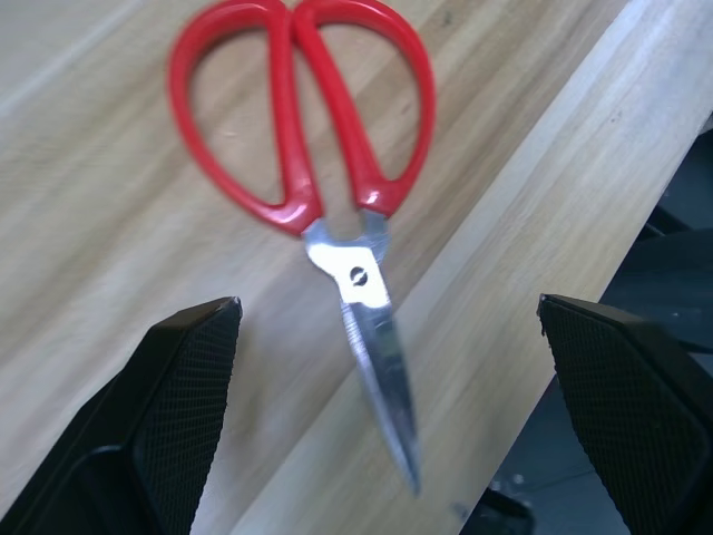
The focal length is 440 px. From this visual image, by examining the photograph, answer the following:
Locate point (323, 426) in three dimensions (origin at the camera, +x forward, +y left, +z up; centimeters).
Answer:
(12.2, 0.9, -4.4)

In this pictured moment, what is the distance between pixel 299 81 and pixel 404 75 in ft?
0.122

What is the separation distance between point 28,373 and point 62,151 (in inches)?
2.54

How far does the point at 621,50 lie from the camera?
0.172m

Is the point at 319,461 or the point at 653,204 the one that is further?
the point at 653,204

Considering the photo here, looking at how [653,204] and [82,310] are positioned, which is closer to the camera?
[82,310]

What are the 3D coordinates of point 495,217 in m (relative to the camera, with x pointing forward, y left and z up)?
(0.146, -0.046, 0.016)

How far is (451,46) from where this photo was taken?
0.159 m

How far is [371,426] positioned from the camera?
0.411 ft

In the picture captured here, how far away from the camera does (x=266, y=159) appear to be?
0.138m

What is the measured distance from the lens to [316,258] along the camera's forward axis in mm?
132

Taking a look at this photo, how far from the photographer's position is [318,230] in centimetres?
13.3

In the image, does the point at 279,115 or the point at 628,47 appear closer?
the point at 279,115

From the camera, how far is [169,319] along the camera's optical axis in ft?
0.277

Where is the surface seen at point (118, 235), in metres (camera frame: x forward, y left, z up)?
(0.126, 0.069, 0.009)

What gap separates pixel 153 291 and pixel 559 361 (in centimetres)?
10.7

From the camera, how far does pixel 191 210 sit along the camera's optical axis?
0.130m

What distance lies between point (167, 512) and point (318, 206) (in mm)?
90

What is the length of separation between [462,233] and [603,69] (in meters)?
0.093

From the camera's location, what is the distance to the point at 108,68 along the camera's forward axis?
0.449 ft

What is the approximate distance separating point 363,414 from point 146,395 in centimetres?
7.4
